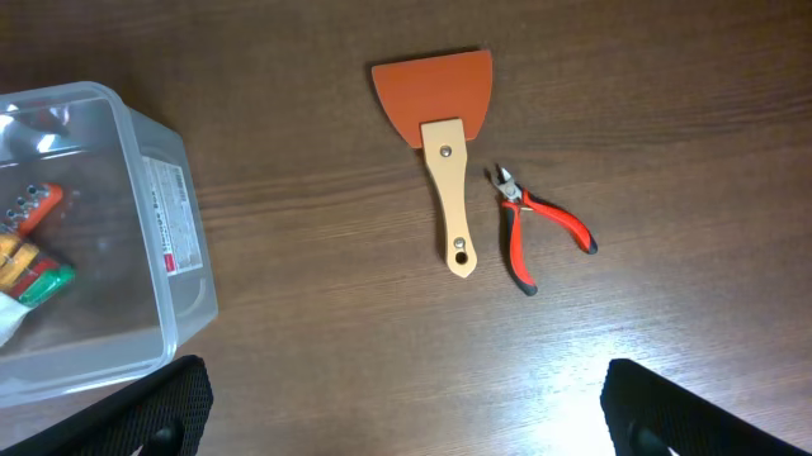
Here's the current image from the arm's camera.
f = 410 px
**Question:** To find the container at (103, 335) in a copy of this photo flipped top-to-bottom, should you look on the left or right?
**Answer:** Left.

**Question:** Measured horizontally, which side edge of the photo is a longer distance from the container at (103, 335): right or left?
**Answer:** Right.

